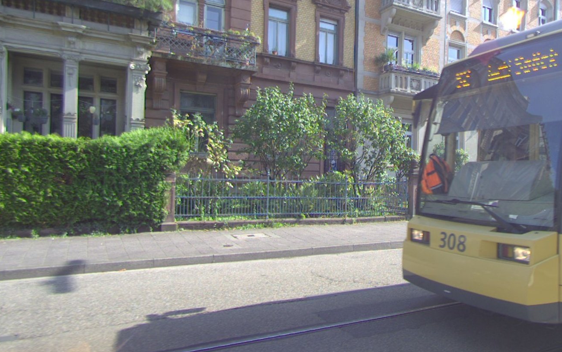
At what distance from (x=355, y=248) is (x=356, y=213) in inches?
133

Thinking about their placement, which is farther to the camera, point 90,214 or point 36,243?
point 90,214

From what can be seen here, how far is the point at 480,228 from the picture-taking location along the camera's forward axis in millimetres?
4302

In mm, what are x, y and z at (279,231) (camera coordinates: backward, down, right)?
(-10282, 1278, 3)

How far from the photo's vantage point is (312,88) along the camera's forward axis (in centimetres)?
1834

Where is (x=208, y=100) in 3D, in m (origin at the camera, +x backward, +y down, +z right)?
(-17.16, -2.84, -2.79)

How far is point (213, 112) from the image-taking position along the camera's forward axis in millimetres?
16685

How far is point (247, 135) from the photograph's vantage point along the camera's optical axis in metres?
14.0

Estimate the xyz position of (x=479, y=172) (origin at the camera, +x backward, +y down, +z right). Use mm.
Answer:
(-5049, -33, 2471)

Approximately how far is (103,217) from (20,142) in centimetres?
208

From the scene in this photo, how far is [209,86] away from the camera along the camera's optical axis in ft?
54.2

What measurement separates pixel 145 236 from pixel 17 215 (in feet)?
7.77

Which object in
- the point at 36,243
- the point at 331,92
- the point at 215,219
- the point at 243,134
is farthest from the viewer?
the point at 331,92

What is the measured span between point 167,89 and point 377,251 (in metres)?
10.5

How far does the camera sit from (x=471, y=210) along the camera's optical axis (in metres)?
4.89

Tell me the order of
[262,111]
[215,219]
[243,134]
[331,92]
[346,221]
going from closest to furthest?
1. [215,219]
2. [346,221]
3. [262,111]
4. [243,134]
5. [331,92]

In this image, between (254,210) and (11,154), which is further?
(254,210)

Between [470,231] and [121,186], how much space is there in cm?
752

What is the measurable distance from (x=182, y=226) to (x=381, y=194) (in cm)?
702

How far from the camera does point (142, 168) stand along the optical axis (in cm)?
974

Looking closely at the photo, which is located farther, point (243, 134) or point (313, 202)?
point (243, 134)

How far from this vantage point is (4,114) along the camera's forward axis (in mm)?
13725

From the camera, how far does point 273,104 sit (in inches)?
522
